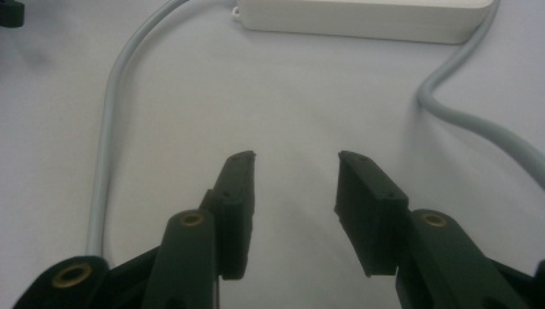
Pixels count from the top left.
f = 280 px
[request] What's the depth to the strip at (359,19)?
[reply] It's roughly 19.0 cm from the lens.
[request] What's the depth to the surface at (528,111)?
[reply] It's roughly 16.3 cm from the lens.
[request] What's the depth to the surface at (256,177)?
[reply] It's roughly 16.0 cm from the lens.
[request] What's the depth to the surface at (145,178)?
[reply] It's roughly 16.8 cm from the lens.
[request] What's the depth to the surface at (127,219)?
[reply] It's roughly 15.7 cm from the lens.
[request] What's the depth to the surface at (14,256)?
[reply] It's roughly 15.3 cm from the lens.
